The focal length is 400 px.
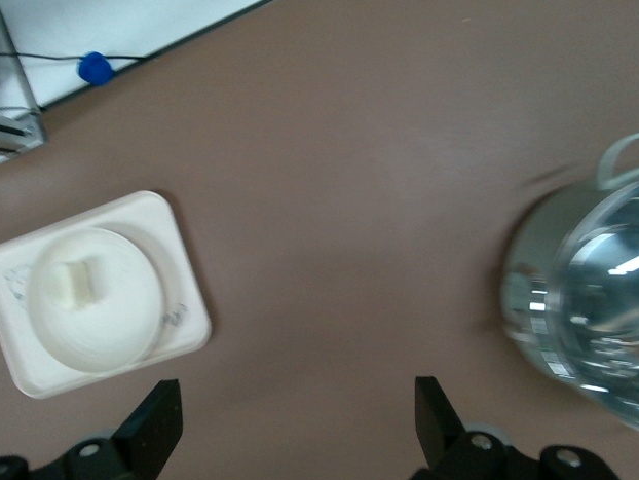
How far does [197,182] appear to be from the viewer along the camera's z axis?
1.706ft

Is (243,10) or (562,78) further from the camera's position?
(243,10)

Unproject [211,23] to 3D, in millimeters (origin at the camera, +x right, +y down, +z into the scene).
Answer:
(-138, -276, 503)

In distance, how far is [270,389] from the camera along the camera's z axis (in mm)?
527

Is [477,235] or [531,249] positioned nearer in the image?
[531,249]

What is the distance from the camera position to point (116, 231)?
53.6cm

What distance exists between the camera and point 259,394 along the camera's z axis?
530 millimetres

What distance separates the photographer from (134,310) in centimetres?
53.8

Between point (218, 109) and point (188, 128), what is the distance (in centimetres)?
4.7

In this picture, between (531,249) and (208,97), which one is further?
(208,97)

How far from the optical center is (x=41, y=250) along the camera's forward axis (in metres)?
0.556

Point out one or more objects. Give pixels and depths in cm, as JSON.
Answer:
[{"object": "bun", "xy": [75, 282], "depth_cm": 53.1}, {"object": "silver pot", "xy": [589, 309], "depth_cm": 43.1}, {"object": "plate", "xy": [118, 332], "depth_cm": 54.4}, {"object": "tray", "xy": [187, 299], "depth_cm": 52.7}]

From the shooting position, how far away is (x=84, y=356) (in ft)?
1.801

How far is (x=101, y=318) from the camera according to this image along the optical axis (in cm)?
54.7

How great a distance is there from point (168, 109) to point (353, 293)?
1.110 ft

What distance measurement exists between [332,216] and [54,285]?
385 mm

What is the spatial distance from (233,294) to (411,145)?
29.5 centimetres

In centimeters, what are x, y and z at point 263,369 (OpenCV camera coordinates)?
(-7.4, 17.1, 52.7)
